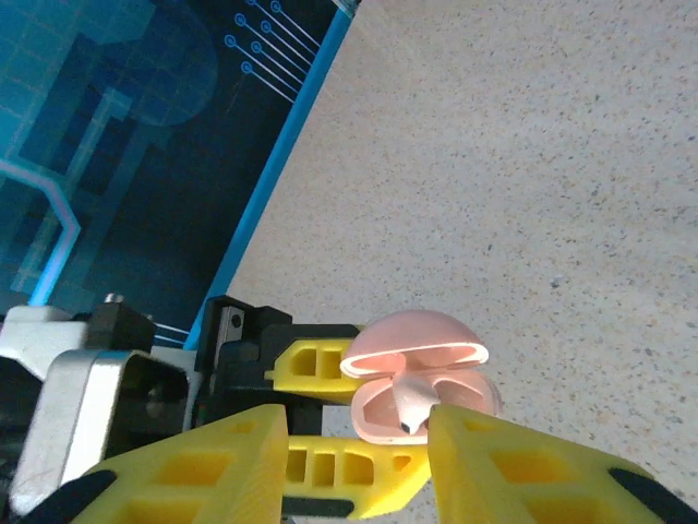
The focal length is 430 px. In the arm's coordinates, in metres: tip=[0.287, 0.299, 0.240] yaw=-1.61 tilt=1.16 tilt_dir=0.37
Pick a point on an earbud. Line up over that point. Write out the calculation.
Earbud: at (411, 405)
Spot straight below the gripper: (628, 481)
Gap right in the picture ≈ -0.012 m
Gap up in the picture ≈ 0.013 m
Picture right, in the arm's axes = (cos(yaw), sin(yaw)) = (cos(-1.61), sin(-1.61)) = (-0.039, -0.999)
Picture up, in the arm's axes = (-sin(yaw), cos(yaw)) = (0.999, -0.039)
Move = gap right × picture right + gap up × picture up = -0.012 × (-0.039, -0.999) + 0.013 × (0.999, -0.039) = (0.013, 0.011) m
Goal = tip + move = (0.287, 0.299) + (0.013, 0.011) = (0.300, 0.310) m
Length of the move = √(0.013² + 0.011²) = 0.017 m
Already lined up (within 0.02 m)? 0.017 < 0.02, so yes
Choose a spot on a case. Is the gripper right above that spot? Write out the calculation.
Case: at (420, 382)
Spot straight below the gripper: (628, 481)
Gap right in the picture ≈ -0.010 m
Gap up in the picture ≈ 0.019 m
Picture right, in the arm's axes = (cos(yaw), sin(yaw)) = (cos(-1.61), sin(-1.61)) = (-0.039, -0.999)
Picture up, in the arm's axes = (-sin(yaw), cos(yaw)) = (0.999, -0.039)
Move = gap right × picture right + gap up × picture up = -0.010 × (-0.039, -0.999) + 0.019 × (0.999, -0.039) = (0.019, 0.009) m
Goal = tip + move = (0.287, 0.299) + (0.019, 0.009) = (0.306, 0.308) m
Length of the move = √(0.019² + 0.009²) = 0.021 m
Lined up (within 0.02 m)? 0.021 ≥ 0.02, so no
